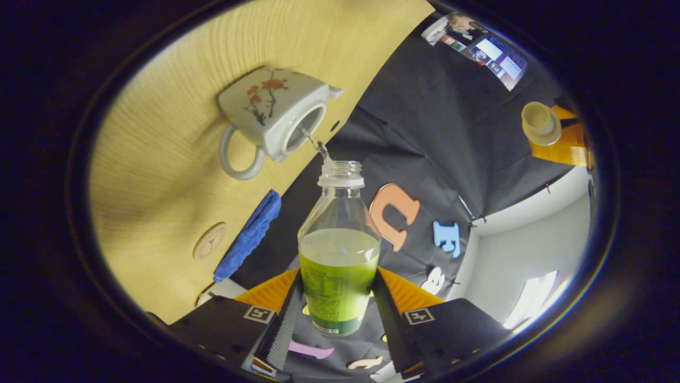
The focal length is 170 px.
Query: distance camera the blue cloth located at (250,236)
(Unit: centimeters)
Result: 39.1 centimeters
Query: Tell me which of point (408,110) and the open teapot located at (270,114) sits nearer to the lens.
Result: The open teapot located at (270,114)
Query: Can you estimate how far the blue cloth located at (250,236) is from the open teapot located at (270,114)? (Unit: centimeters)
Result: 41.9 centimeters
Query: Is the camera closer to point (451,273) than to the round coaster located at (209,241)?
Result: No
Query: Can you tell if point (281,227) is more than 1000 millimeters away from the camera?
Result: No
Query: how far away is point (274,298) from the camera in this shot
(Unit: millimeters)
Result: 83 millimeters
